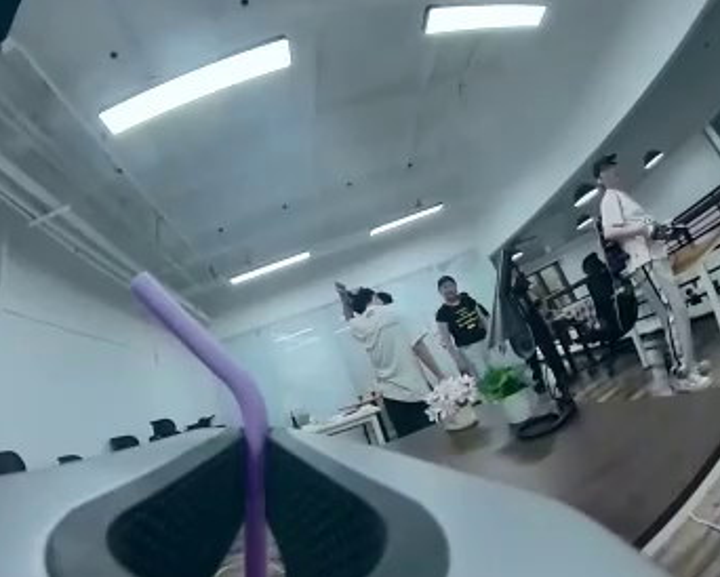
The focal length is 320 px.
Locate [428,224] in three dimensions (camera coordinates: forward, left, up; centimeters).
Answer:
(608.8, -130.3, 118.8)

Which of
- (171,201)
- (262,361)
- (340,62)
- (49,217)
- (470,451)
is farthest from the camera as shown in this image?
(262,361)

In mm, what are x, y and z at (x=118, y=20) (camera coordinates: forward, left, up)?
(1377, 1539, 1938)

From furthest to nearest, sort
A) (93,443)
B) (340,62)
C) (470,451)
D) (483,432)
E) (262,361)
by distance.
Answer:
1. (262,361)
2. (340,62)
3. (93,443)
4. (483,432)
5. (470,451)

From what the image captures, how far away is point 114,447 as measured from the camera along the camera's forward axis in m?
2.14

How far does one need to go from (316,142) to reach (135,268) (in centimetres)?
262.3

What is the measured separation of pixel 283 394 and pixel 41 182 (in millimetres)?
4372

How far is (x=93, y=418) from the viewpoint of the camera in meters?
2.03

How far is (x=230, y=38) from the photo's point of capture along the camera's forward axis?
201.0cm

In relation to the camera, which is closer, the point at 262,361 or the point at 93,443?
the point at 93,443

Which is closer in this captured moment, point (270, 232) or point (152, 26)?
point (152, 26)

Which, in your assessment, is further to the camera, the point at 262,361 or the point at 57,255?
the point at 262,361

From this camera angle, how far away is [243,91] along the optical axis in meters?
2.56

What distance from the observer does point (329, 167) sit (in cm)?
426.1

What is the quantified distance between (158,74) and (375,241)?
4.45 meters

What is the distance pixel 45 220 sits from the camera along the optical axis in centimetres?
151.5

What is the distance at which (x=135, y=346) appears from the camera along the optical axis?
3.18 metres

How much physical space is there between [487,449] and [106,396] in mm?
3153

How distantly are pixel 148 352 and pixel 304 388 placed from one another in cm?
246.9

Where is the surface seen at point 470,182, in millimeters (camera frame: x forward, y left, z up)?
(5751, -2052, 1883)

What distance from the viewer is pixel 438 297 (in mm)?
5667

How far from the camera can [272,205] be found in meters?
4.46

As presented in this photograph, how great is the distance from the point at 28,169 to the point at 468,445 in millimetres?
3575
